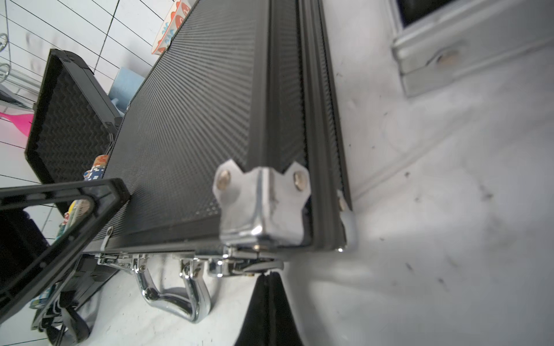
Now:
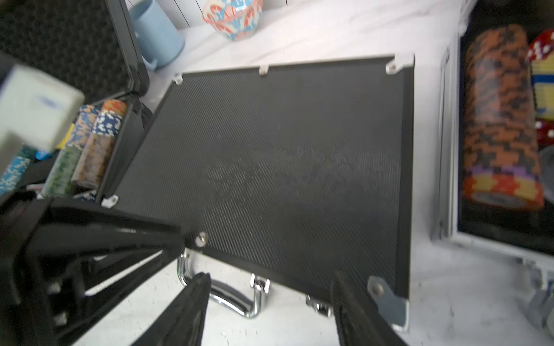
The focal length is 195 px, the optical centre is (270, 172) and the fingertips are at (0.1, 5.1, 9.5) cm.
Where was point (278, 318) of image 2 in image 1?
[231, 313]
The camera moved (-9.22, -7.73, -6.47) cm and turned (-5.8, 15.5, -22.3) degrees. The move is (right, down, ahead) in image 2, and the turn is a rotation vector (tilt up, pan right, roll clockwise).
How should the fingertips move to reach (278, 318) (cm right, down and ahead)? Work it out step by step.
Same point in image 1: (231, 313)
Lens distortion: small
With the camera's turn undone = (231, 313) rotated by (5.8, -15.5, 22.3) degrees = (124, 265)
Parallax in x = 124 − 278 = -154 px
Pixels from centre = 124 − 270 = -146 px
Depth = (focal length × move right − pixels from centre × move ahead) / parallax = (195 × (-9.22) − (-146) × (-6.47)) / (-154) = (-1797.9 − 944.62) / (-154) = -2742.52 / (-154) = 17.8 cm
Right of the camera ≈ 0.7 cm
Down from the camera ≈ 12.5 cm
Offset = (right, down, depth) − fingertips = (0.7, 12.5, 17.8) − (0.1, 5.1, 9.5) = (0.6, 7.4, 8.3) cm
Between the fingers? no
